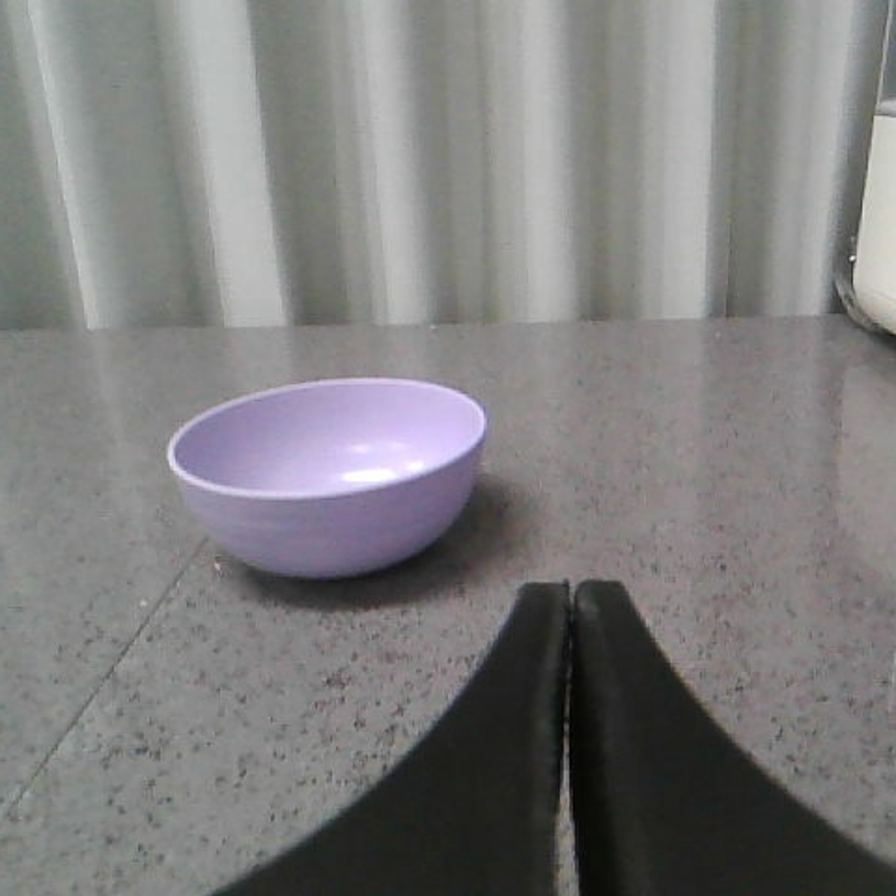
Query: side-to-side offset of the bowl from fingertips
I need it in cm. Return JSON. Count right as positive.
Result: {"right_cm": -7.6}
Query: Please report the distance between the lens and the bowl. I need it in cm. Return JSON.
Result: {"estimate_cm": 34.8}
